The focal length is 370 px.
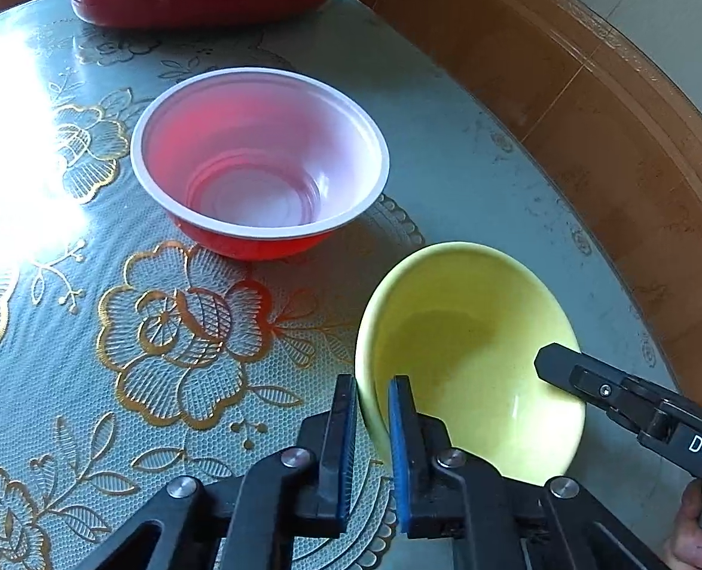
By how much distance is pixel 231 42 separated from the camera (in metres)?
0.279

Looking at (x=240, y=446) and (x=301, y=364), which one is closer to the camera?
(x=240, y=446)

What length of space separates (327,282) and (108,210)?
0.130 metres

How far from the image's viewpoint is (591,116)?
777 mm

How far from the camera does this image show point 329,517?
62 millimetres

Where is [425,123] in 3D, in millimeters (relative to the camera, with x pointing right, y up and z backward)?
(64, 142, -295)

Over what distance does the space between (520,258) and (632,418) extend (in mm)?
158

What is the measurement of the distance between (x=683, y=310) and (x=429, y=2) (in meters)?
1.327

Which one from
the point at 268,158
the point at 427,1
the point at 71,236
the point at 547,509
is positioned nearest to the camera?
the point at 547,509

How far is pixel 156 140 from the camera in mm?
138

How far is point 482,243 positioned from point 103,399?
0.242 m

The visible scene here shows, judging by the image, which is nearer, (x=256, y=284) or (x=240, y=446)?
(x=240, y=446)

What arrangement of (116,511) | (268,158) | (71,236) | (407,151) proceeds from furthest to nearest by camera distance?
(407,151) → (268,158) → (71,236) → (116,511)

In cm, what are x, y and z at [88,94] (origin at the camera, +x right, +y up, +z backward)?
(-20.4, 14.6, -20.0)

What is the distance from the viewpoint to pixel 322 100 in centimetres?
17.6

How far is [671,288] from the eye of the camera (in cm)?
73.0

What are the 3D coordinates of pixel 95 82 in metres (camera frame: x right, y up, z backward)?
(-0.208, 0.162, -0.208)

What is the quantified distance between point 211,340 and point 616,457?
10.70 inches

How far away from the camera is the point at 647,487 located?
0.600ft

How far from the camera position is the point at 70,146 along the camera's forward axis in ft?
0.574

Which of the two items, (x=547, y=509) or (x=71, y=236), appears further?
(x=71, y=236)

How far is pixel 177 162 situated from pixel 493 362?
18.9 centimetres

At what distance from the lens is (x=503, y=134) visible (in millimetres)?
339
